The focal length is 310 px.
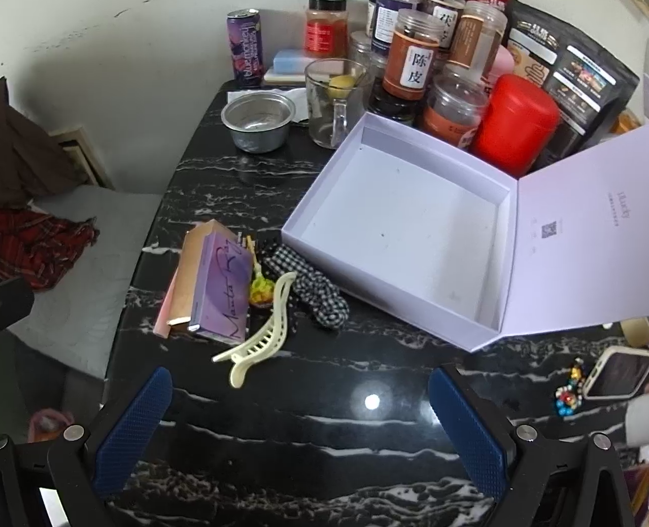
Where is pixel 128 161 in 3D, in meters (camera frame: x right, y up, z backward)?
(-0.539, 0.292, -0.711)

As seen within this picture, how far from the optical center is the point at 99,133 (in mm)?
617

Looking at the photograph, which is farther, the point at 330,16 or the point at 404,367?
the point at 330,16

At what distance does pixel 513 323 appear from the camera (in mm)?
233

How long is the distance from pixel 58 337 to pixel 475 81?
905mm

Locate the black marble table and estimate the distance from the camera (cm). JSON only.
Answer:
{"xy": [287, 428], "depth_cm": 24.7}

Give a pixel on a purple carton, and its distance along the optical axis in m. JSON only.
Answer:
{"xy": [225, 288], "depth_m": 0.254}

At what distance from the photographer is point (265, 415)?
0.251 m

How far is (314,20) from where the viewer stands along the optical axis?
376mm

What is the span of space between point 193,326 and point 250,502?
166 millimetres

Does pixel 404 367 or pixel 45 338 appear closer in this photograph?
pixel 404 367

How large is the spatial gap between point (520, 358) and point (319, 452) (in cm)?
23.8

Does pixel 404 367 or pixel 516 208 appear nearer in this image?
pixel 404 367

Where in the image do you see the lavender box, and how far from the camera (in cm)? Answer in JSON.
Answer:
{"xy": [409, 227], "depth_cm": 35.5}

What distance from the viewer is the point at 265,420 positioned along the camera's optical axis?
0.249m

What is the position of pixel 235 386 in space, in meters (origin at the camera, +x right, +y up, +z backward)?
(-0.077, -0.108, -0.251)

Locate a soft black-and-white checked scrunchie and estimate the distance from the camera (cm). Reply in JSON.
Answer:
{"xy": [312, 288], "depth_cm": 28.4}

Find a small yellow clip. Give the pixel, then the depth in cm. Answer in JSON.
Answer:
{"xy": [262, 288], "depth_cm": 26.9}

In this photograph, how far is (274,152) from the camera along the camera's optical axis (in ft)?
1.335

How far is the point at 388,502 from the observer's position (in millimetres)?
217

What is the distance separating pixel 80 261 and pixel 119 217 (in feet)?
0.500

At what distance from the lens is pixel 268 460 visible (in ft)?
0.759
